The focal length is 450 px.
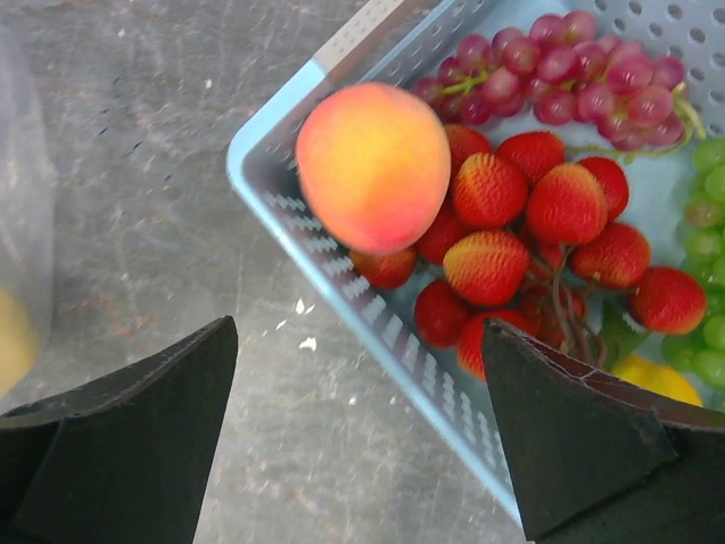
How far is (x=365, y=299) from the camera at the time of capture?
0.23m

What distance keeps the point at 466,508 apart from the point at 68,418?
0.896 ft

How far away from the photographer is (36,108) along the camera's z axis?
1.020 ft

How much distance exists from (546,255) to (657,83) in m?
0.09

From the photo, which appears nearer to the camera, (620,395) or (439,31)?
(620,395)

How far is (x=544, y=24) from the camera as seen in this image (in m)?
0.22

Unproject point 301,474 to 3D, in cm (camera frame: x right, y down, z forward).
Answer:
(-4.1, 13.5, 29.6)

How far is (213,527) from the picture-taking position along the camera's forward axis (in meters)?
0.31

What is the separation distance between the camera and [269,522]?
11.85 inches

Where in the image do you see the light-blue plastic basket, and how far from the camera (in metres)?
(264,187), 0.219 metres

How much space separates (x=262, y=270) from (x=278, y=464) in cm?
13.2

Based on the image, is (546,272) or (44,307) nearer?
(546,272)

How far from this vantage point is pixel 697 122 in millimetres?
211

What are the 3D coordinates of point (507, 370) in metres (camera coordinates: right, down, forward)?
(0.040, 0.027, 0.122)

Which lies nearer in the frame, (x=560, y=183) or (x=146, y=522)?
(x=146, y=522)

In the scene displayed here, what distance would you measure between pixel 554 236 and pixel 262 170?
144 mm

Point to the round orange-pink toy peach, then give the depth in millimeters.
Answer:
[372,165], 190 millimeters

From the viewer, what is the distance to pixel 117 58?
300 mm

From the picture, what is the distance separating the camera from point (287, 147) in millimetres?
225
